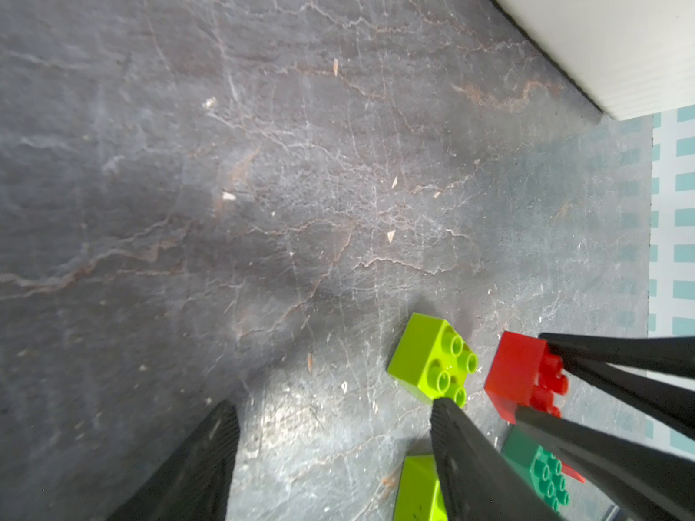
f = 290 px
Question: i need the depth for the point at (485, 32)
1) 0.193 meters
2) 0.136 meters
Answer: 1

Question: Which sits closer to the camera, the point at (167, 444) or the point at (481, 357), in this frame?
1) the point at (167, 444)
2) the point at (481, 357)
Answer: 1

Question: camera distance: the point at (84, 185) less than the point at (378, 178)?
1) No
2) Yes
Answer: 2

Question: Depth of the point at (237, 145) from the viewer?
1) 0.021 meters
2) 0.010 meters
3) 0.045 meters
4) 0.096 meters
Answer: 4

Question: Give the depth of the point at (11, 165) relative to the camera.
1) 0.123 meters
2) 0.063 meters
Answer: 2

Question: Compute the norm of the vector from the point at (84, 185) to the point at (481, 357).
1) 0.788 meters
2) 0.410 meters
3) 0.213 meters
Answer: 3

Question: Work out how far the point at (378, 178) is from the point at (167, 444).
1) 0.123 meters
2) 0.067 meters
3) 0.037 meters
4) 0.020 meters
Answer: 1

